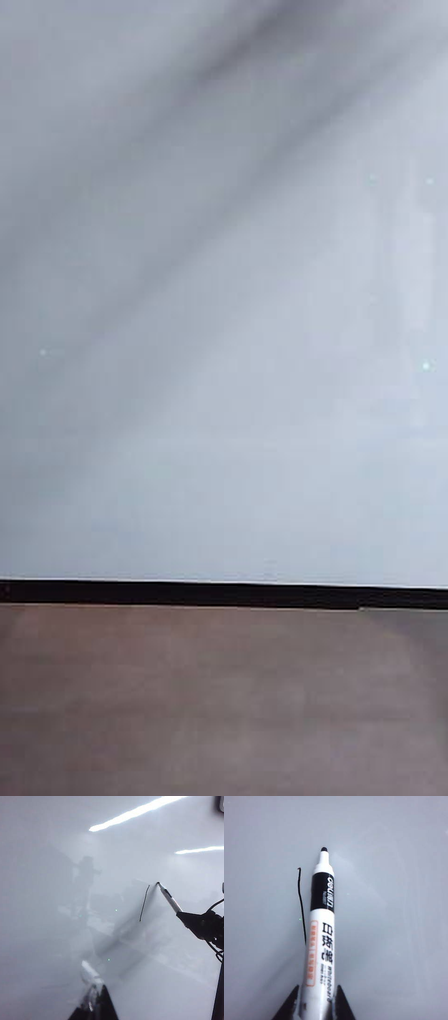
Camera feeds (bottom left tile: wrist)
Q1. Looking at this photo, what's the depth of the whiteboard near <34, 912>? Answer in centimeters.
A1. 41.5 cm.

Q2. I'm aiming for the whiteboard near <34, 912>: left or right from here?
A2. Left.

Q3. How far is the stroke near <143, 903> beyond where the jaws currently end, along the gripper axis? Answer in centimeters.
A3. 40.1 cm.

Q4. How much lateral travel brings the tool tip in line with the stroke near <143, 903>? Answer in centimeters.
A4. Right: 6.8 cm.

